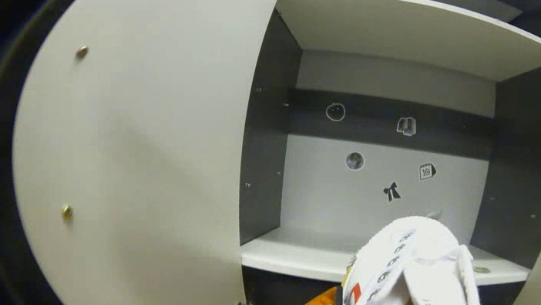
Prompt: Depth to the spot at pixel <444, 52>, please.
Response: 37.5 centimeters

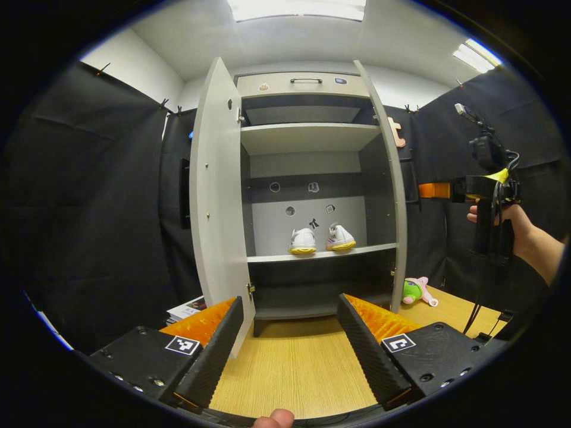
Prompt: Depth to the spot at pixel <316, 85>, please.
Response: 54.0 centimeters

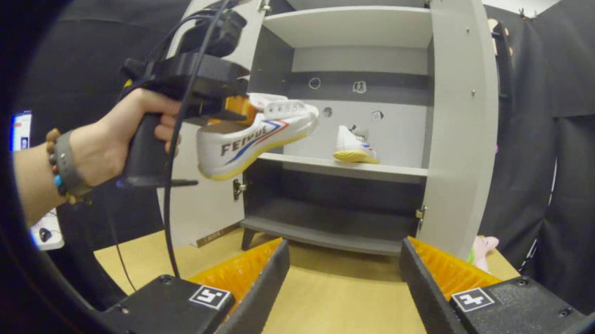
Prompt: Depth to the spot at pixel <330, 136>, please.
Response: 75.2 centimeters

